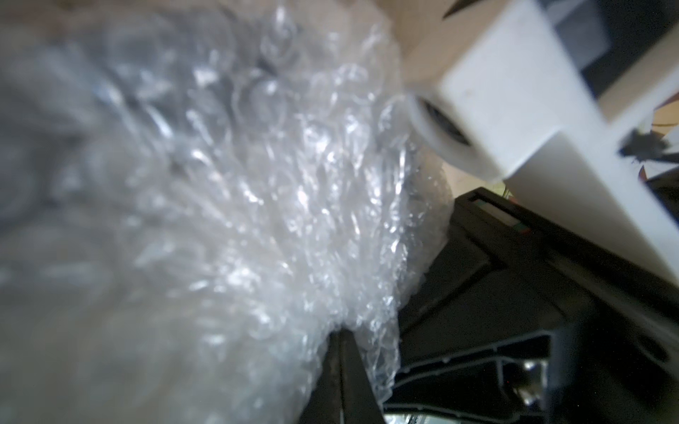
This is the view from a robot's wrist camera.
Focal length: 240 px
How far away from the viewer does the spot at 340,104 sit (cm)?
Close to 6 cm.
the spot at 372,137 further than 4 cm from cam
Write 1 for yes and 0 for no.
1
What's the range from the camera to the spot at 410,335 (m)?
I'd estimate 0.09 m.
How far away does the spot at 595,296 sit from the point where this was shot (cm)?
6 cm.
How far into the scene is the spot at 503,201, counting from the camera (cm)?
That's 10 cm.
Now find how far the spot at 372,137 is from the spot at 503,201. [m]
About 0.07 m apart.
